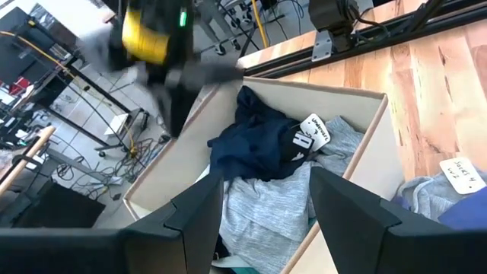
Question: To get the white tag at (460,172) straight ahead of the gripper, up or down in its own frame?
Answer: down

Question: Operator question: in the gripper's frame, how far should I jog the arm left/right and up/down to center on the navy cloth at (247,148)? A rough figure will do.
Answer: 1 centimeter to the left; 8 centimeters down

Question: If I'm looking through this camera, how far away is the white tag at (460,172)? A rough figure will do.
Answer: approximately 33 centimeters

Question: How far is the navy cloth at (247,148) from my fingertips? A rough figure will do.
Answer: approximately 24 centimeters

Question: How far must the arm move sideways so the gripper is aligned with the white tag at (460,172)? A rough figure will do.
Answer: 28 centimeters to the right

